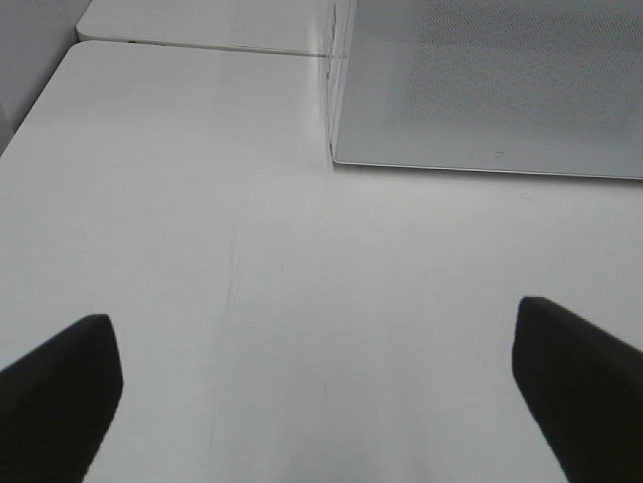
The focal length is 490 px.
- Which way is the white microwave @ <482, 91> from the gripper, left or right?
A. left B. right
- B. right
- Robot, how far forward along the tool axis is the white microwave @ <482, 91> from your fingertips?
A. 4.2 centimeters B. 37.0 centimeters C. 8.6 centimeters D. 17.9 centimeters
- B. 37.0 centimeters
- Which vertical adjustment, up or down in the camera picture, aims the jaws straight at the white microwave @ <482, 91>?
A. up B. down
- A. up
